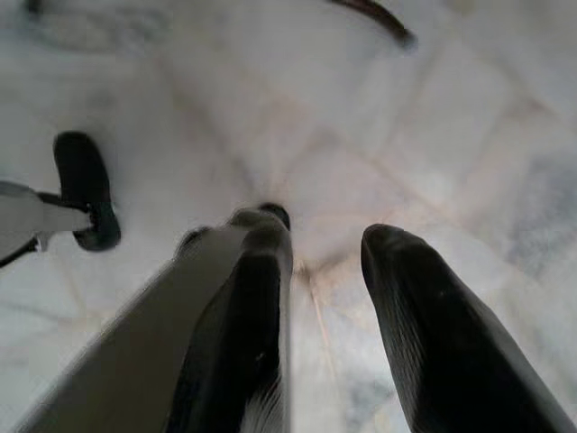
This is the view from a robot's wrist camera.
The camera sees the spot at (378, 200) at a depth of 62.0 centimeters.
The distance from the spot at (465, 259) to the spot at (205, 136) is 49.7 centimeters.
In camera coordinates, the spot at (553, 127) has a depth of 61.3 centimeters.
